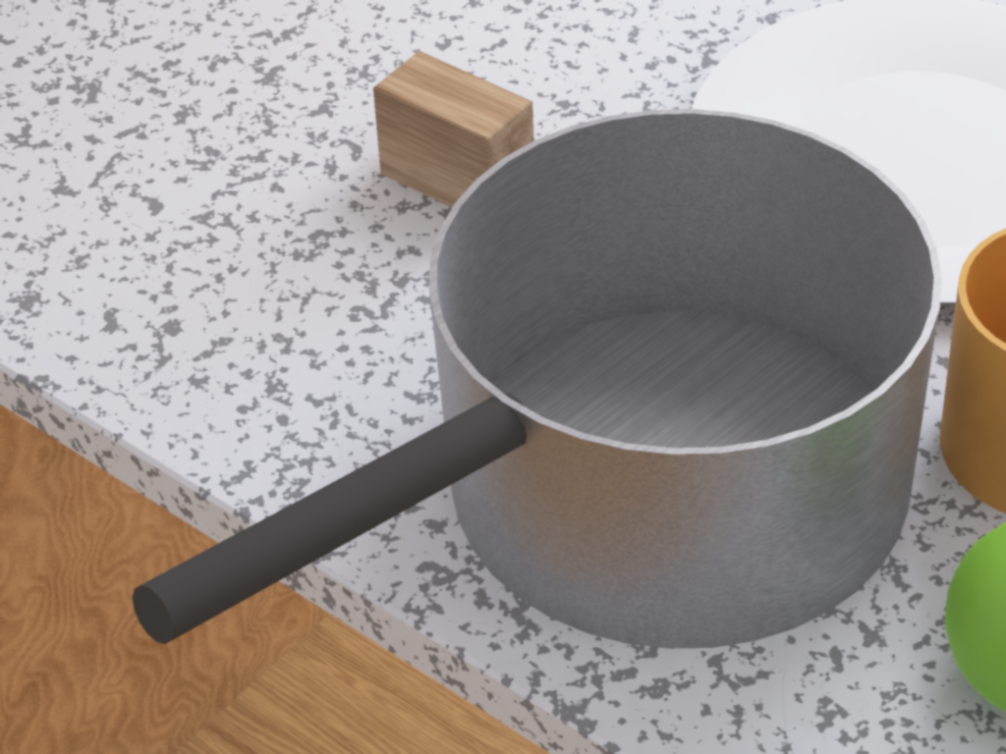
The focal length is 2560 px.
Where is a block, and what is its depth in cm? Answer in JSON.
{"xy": [445, 127], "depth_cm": 117.3}
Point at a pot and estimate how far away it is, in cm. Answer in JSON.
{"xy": [655, 344], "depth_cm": 113.2}
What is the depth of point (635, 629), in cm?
100.9
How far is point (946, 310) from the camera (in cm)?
114.6
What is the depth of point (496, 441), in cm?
94.4
